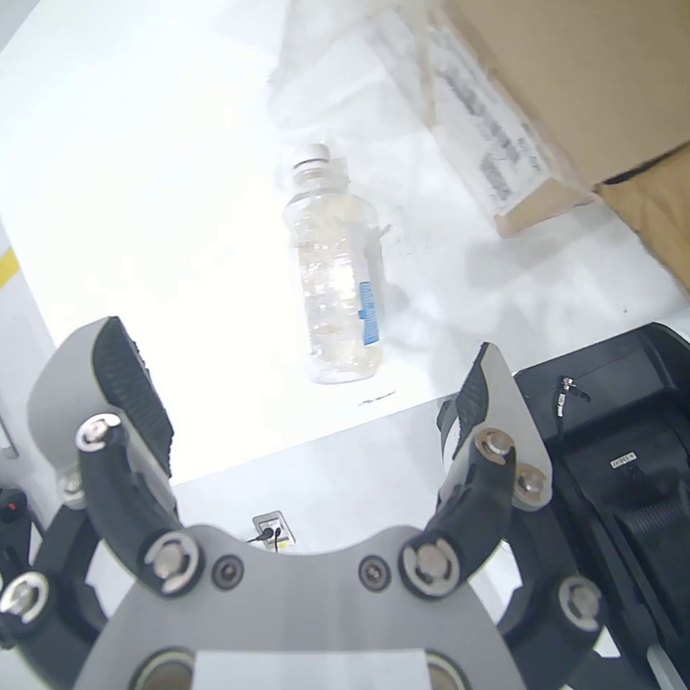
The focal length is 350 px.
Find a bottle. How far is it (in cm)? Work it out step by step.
Position in the image: (331, 224)
Endpoints: (319, 144), (355, 379)
Size in the image = √((355 - 319)² + (379 - 144)²) = 238 px
Actual size ≈ 18.5 cm
Distance = focal length · actual size / size in the image = 350 · 18.5 / 238 = 27.2 cm
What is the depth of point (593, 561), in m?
0.576
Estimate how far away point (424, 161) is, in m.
0.269
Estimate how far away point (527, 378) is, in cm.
58.7
